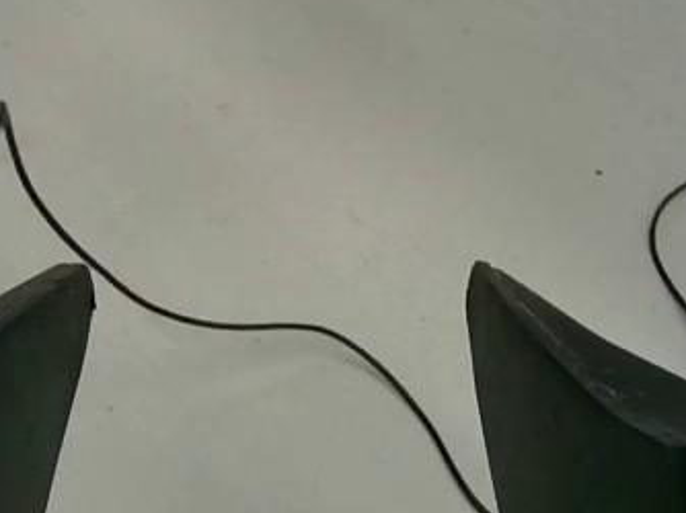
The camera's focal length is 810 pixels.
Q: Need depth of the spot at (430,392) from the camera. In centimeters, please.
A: 33.4
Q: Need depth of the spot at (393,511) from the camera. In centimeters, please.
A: 30.6
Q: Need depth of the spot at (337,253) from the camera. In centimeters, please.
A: 37.3
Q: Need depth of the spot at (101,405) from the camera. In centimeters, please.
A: 32.8
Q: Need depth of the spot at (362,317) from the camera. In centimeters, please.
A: 35.3
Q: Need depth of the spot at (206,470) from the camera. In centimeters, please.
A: 31.4
